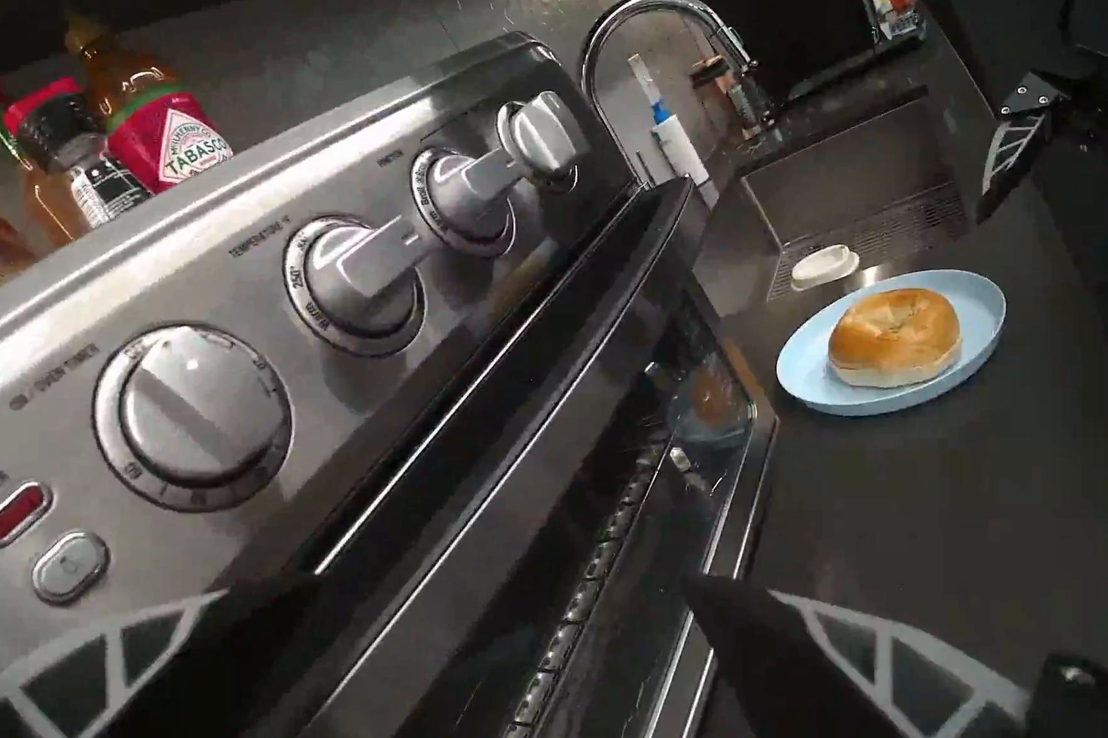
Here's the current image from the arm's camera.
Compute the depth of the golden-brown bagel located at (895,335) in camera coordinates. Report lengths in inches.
Depth: 16.8 inches.
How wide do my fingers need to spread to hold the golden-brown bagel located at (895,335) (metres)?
My estimate is 0.095 metres.
